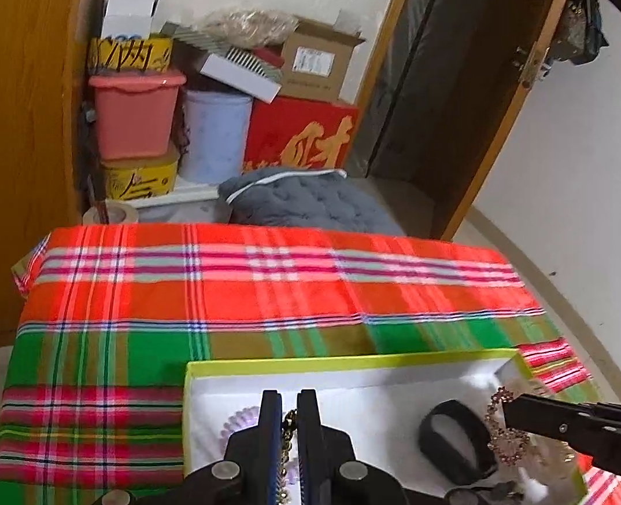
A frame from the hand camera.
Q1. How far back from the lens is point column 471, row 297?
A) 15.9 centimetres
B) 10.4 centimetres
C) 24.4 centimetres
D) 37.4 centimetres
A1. D

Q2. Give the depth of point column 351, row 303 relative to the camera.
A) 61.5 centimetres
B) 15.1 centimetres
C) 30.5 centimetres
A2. C

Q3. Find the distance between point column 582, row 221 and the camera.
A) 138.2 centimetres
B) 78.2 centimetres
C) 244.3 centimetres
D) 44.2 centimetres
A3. A

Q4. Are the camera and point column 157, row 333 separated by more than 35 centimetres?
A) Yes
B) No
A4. B

